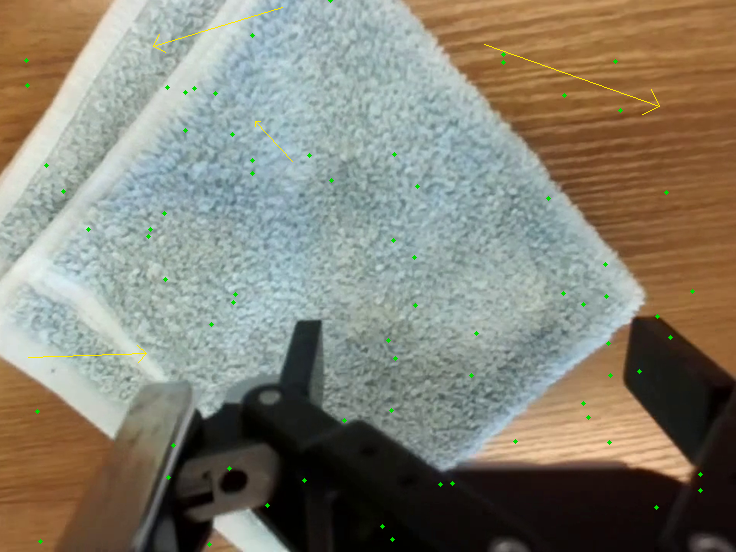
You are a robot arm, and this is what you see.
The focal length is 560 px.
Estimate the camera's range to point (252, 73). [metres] 0.169 m
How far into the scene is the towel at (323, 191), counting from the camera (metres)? 0.183 m
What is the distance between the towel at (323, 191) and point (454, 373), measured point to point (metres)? 0.082 m
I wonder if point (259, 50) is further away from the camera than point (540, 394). no
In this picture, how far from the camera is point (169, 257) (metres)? 0.189 m
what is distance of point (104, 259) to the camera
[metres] 0.189 m
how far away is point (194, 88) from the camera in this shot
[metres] 0.171 m
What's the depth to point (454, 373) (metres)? 0.207 m
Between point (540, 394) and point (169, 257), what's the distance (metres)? 0.142 m
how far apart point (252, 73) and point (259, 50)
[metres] 0.007 m
